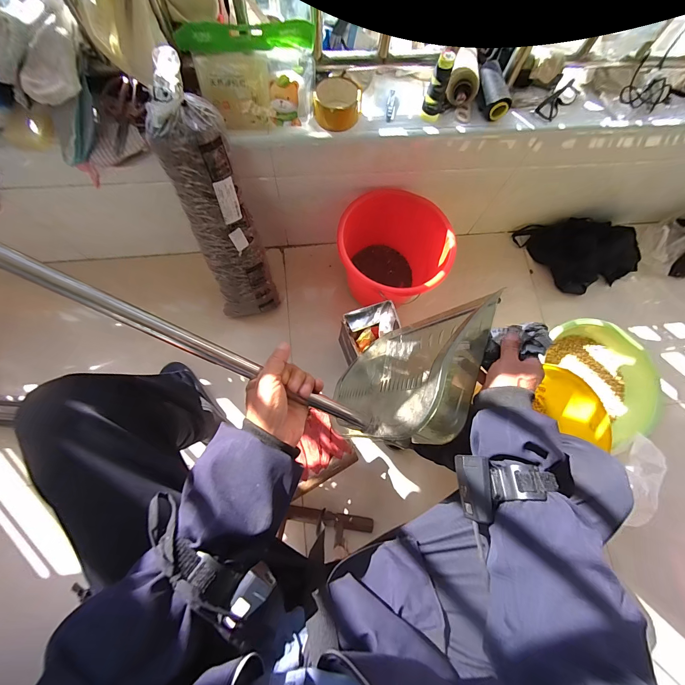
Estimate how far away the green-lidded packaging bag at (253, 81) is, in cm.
55.4
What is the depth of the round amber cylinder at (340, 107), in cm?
62.0
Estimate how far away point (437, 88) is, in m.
0.574
